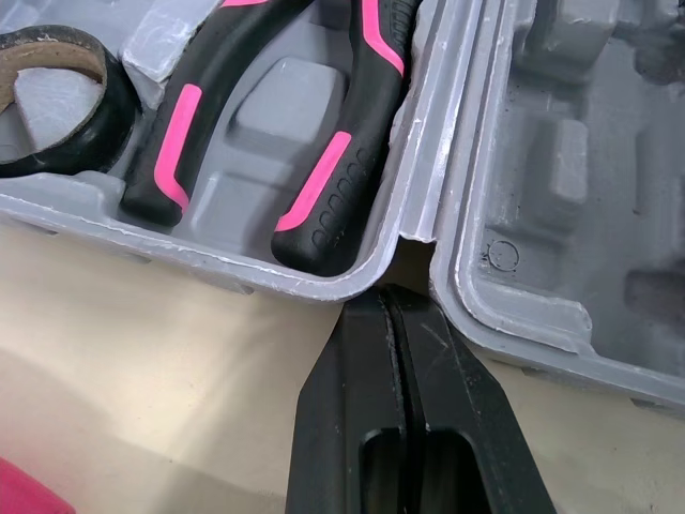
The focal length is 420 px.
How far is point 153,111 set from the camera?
0.341 feet

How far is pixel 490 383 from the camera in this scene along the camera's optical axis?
6.6 cm

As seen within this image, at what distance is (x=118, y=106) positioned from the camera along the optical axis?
0.095 meters

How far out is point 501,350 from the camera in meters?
0.075

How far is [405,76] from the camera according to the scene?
0.332 ft

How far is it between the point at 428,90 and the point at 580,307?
0.055 m

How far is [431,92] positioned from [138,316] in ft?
0.265

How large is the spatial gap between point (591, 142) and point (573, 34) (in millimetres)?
30

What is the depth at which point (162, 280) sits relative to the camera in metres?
0.094

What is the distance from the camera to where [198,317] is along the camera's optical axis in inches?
3.63

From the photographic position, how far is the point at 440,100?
92mm

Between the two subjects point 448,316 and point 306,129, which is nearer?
point 448,316

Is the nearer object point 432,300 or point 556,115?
point 432,300

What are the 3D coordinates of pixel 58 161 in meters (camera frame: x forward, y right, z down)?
(0.089, -0.062, -0.020)

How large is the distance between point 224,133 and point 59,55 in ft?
0.142

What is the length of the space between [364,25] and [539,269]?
72 millimetres

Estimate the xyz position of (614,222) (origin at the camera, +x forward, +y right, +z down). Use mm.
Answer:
(101, 64, -8)

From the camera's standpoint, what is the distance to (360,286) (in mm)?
78

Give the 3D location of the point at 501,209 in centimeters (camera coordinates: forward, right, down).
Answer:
(9.8, 3.6, -1.1)

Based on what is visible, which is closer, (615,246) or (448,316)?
(448,316)

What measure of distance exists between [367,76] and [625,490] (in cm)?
10.4
